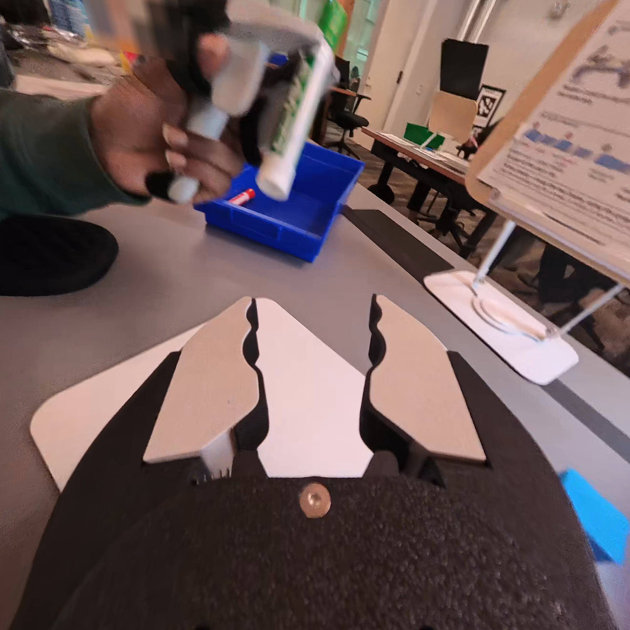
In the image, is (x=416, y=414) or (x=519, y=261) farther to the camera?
(x=519, y=261)

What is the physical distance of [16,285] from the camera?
0.810 feet

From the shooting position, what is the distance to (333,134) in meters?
4.640

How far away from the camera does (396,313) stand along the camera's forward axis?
0.111 metres

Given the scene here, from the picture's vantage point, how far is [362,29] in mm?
4605

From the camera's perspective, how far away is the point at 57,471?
169 millimetres

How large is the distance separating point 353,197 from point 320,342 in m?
0.529

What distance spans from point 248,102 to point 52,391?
25.1cm

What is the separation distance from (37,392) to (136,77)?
23.4cm

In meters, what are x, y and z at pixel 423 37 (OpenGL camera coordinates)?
(1.584, 4.069, -3.872)

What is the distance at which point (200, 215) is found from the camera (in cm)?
43.9

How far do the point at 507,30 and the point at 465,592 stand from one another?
5781mm

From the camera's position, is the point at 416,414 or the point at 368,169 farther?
the point at 368,169

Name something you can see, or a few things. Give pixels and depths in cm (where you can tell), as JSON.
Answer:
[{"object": "red marker", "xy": [242, 198]}, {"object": "whiteboard", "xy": [306, 392], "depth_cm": 25.3}, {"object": "blue bin", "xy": [289, 228], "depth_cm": 37.3}]

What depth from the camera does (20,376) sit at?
20.3cm

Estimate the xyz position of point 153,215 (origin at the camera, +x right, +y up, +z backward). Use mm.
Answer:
(-248, 152, -405)

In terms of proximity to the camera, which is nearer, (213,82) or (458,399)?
(458,399)

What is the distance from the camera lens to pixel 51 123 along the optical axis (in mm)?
186
